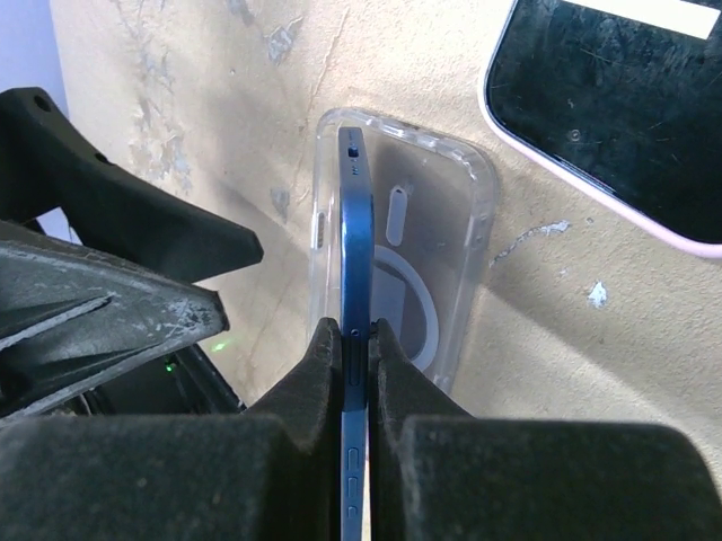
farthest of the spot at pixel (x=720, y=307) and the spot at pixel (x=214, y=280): The spot at pixel (x=214, y=280).
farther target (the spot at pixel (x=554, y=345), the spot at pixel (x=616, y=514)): The spot at pixel (x=554, y=345).
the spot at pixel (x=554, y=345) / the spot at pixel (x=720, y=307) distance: 5 cm.
